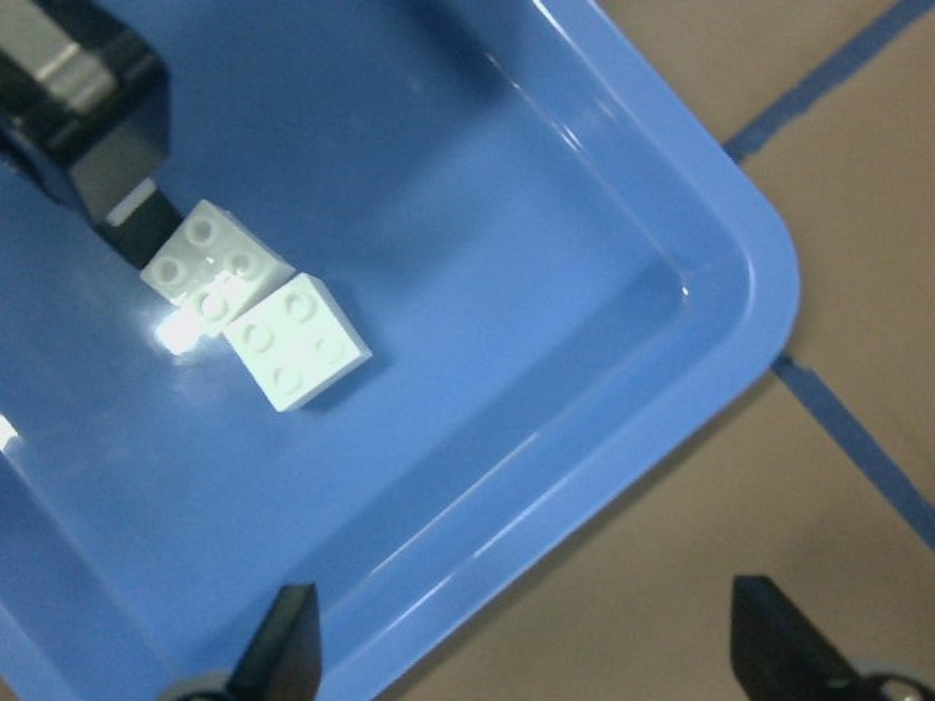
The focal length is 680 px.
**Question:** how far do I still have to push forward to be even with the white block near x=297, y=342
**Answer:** Roughly 5.5 centimeters ahead of the tips.

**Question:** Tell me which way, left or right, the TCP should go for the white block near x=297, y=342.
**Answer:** Should be left.

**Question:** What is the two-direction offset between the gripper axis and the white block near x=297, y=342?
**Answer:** It's 6.5 centimeters left and 5.4 centimeters up in the gripper's frame.

